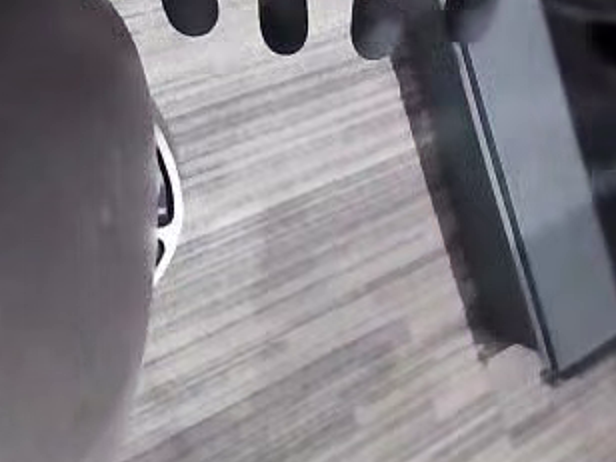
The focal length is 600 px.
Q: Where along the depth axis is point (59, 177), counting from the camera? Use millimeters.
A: 103 mm
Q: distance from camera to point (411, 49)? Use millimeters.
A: 649 mm
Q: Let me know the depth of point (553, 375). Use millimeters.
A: 592 mm
